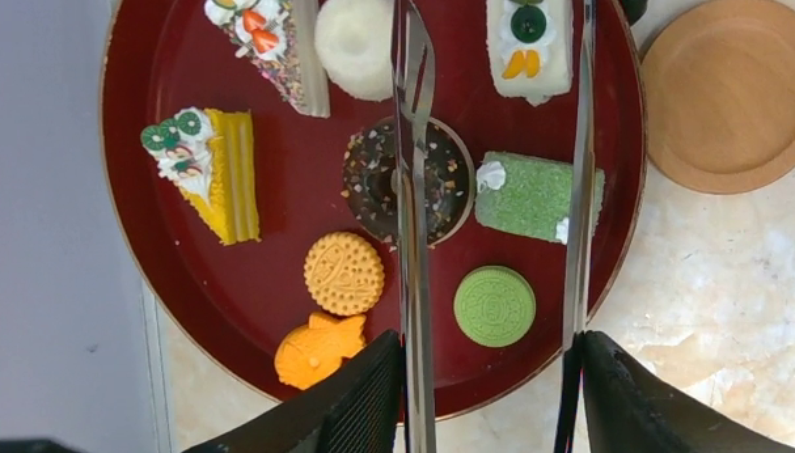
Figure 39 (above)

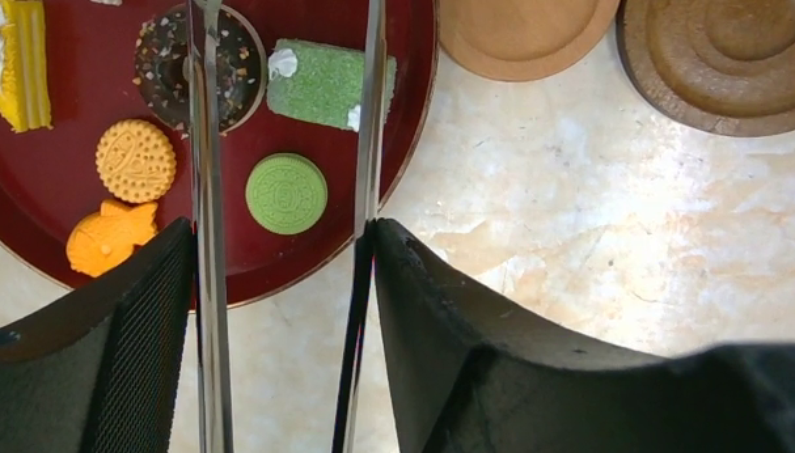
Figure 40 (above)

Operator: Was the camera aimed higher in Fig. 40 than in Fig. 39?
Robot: no
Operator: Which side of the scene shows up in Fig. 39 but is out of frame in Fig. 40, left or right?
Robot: left
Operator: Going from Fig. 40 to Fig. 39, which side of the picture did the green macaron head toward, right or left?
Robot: right
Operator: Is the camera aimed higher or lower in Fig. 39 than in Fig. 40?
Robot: higher
